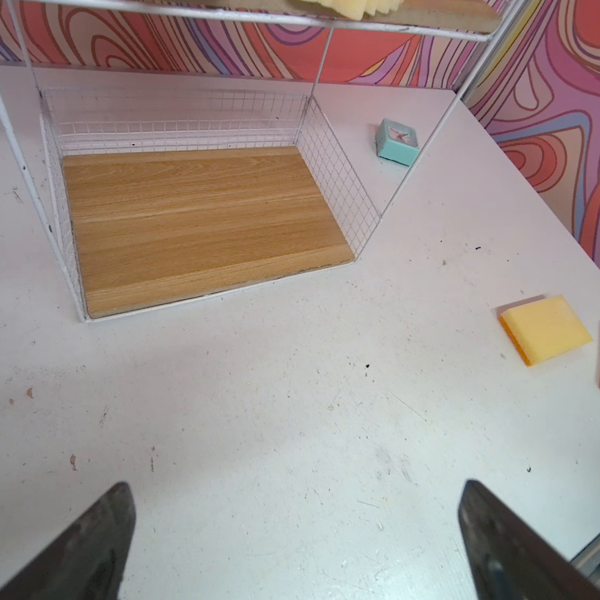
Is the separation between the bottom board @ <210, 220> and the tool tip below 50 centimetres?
Yes
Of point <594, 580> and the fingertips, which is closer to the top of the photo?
The fingertips
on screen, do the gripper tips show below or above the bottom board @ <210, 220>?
Below
